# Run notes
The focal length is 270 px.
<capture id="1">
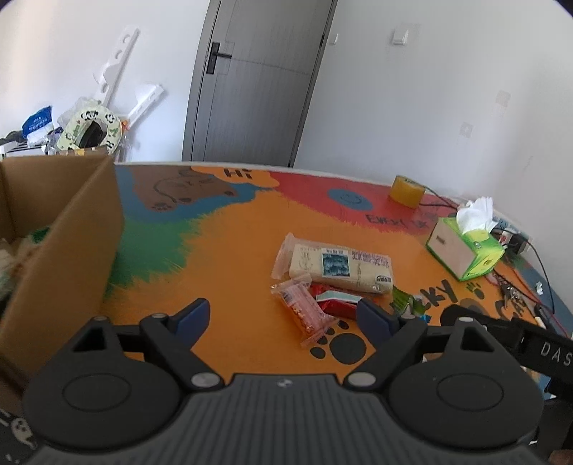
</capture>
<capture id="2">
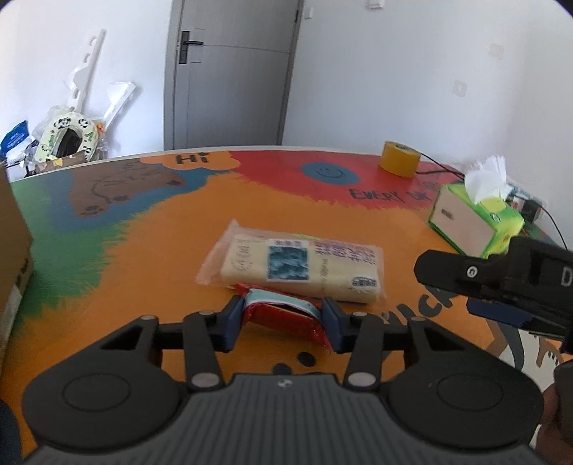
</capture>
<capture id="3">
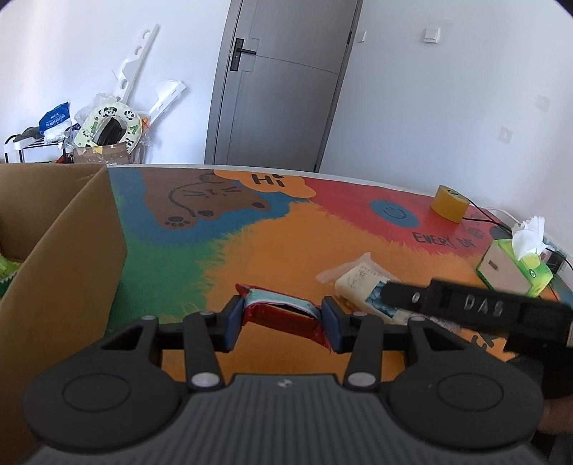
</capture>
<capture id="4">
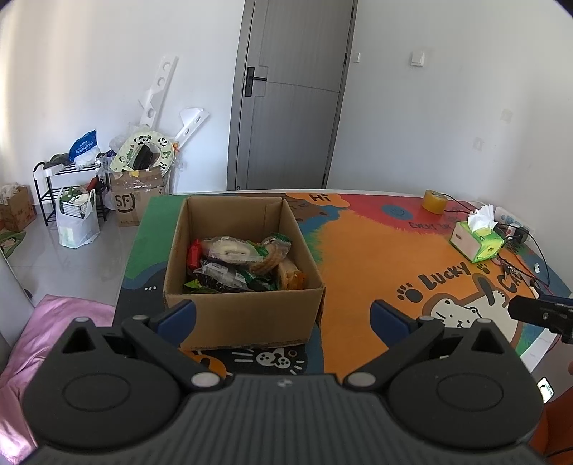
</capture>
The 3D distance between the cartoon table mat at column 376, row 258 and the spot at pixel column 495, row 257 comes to 15.5 inches.
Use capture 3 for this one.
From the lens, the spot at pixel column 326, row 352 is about 7.2 inches away.
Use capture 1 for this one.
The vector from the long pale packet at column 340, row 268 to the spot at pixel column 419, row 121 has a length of 38.4 inches.
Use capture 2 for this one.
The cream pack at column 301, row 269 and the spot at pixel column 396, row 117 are 38.3 inches apart.
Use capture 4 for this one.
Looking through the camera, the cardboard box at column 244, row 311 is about 9.5 inches away.
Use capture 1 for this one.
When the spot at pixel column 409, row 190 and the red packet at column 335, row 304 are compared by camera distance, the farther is the spot at pixel column 409, row 190.
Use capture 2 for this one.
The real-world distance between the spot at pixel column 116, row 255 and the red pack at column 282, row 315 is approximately 6.2 inches.
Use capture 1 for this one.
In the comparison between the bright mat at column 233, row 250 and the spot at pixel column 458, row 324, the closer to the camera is the spot at pixel column 458, row 324.
